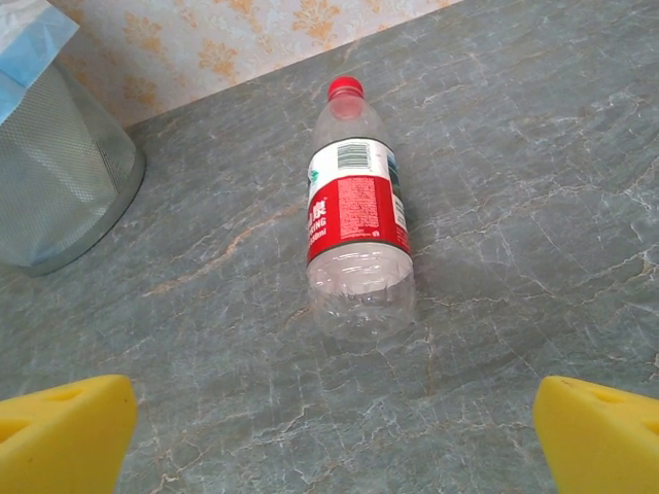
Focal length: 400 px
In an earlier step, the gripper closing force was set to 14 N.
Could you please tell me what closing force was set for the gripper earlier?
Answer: 14 N
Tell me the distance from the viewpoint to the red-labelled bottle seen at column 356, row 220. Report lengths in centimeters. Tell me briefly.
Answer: Around 24.0 centimetres.
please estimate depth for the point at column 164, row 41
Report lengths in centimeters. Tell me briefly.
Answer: Somewhere near 51.2 centimetres.
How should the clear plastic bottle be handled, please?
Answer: Grip it gently around the middle so that the thin plastic isn't crushed.
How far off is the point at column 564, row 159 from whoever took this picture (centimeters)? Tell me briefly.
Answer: Close to 26.9 centimetres.
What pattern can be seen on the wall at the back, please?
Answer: Orange floral motifs
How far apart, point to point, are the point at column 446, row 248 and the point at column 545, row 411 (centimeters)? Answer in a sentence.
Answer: I get 18.3 centimetres.
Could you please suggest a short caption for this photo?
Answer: A plastic bottle between yellow gripper fingers
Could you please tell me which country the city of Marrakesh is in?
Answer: Morocco
